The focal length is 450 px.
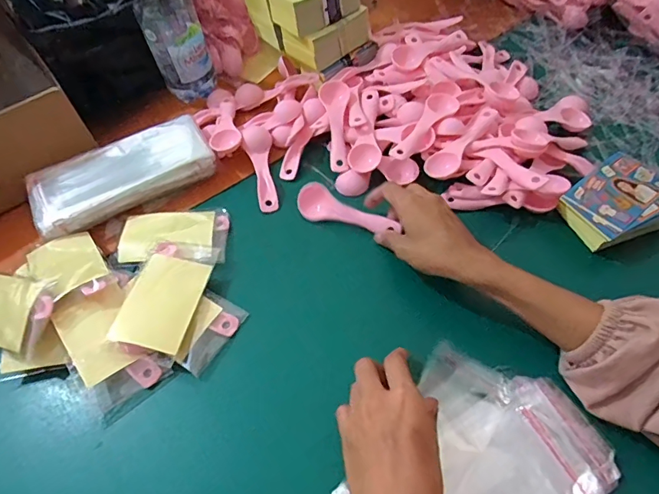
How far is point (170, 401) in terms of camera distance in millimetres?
384

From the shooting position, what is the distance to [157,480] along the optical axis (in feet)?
1.19

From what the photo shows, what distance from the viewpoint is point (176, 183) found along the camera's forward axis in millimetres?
492

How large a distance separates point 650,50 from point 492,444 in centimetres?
53.5

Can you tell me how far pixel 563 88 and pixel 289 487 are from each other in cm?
55.3

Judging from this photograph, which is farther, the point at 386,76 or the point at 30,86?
the point at 30,86

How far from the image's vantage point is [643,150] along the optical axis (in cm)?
49.7

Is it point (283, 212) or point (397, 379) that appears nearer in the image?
point (397, 379)

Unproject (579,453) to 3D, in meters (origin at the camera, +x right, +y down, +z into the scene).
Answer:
(0.178, 0.147, 0.323)

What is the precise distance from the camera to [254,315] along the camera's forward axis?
1.383 feet

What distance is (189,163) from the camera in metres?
0.49

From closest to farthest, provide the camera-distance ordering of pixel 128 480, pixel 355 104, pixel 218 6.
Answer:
pixel 128 480
pixel 355 104
pixel 218 6

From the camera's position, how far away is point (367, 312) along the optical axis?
0.42m

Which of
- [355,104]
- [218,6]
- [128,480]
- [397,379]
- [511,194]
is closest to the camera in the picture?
[397,379]

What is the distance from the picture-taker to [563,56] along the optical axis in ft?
1.98

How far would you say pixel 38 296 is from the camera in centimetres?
38.4

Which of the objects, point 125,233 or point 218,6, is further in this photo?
point 218,6

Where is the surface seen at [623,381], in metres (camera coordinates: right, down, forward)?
(0.199, 0.091, 0.308)

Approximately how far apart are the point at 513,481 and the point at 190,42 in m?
0.55

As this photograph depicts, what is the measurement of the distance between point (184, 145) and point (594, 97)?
490 millimetres

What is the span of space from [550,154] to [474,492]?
0.35 metres

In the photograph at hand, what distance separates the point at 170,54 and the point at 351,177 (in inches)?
10.30

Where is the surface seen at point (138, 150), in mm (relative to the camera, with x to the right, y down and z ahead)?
(-210, -107, 498)
